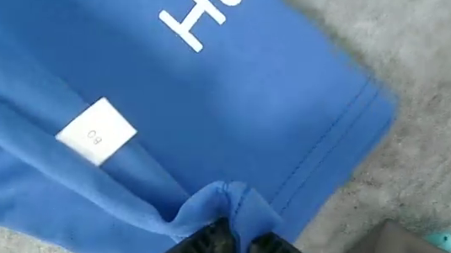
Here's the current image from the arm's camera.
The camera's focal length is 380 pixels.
Is the small white label seen at (97, 131) broader than 0.01 m?
yes
camera fixed. does the small white label seen at (97, 131) move left or right to get centred horizontally?
right
